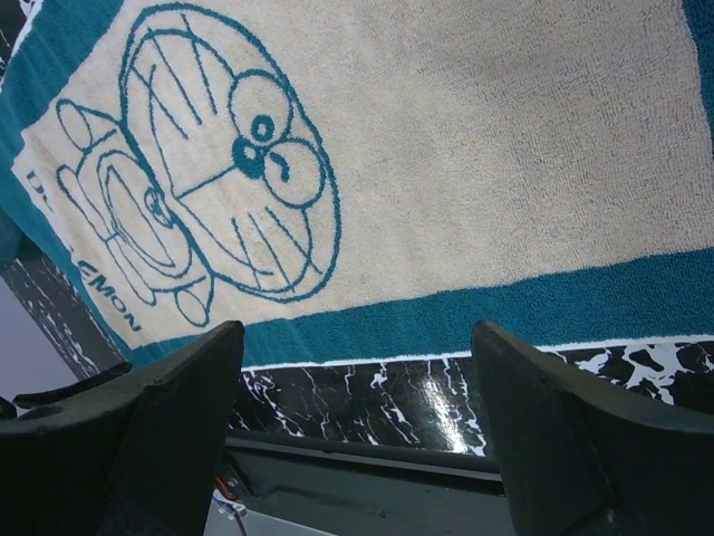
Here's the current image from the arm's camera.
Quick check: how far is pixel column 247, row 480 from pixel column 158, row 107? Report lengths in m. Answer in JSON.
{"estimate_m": 0.495}
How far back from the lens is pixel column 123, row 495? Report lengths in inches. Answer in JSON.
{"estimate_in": 2.9}
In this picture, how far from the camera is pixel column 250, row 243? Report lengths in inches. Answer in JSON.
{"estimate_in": 13.8}
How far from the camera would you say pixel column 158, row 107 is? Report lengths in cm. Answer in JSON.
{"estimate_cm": 32.8}
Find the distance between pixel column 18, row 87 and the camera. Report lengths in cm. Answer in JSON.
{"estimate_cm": 41.1}
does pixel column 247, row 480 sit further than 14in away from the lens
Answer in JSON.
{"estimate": true}
